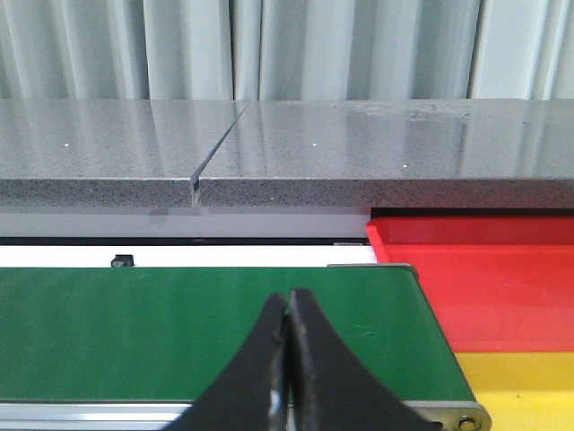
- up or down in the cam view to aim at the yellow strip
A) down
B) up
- A
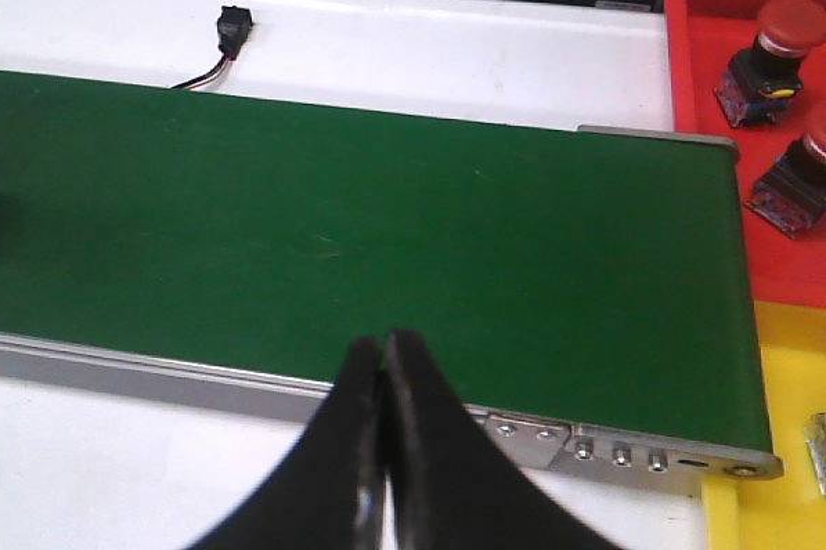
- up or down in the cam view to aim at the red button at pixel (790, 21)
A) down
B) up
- B
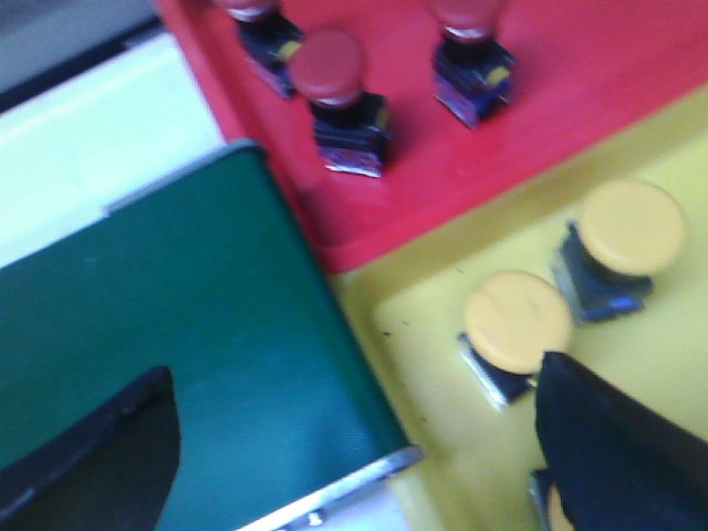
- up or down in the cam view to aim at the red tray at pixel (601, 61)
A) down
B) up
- B
